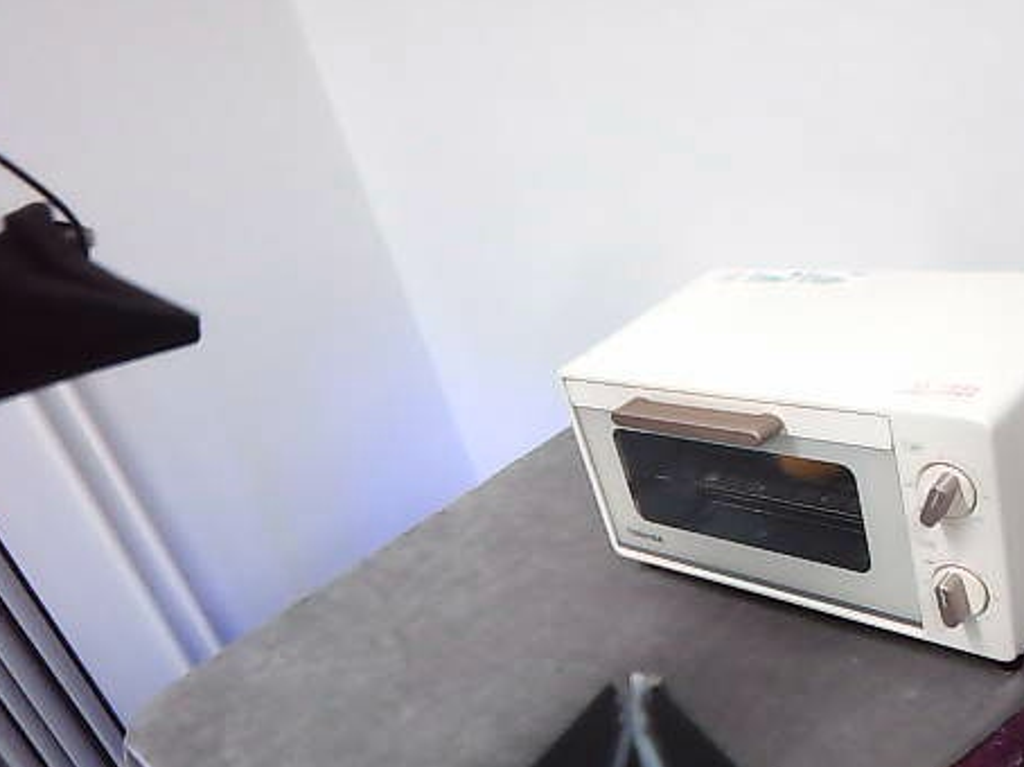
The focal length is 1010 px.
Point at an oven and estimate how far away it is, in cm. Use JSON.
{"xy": [869, 346], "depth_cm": 69.1}
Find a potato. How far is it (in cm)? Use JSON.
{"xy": [801, 461], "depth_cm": 68.1}
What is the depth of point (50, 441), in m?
1.418
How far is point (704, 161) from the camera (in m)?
1.131
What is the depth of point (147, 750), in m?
0.855
